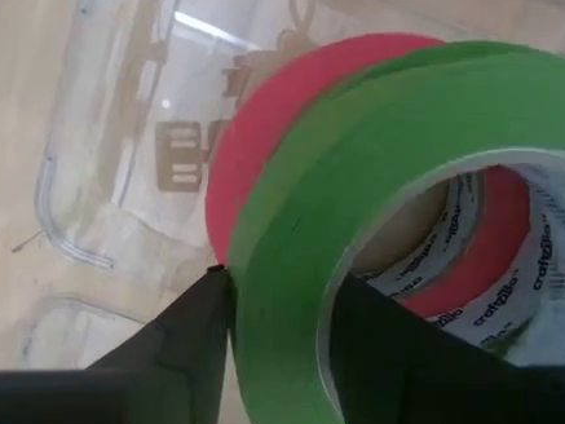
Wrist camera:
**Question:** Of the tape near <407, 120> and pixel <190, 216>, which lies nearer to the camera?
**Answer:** The tape near <407, 120>

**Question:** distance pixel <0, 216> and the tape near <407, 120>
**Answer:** 18.2 cm

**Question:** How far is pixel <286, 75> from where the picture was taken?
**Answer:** 14.3 cm

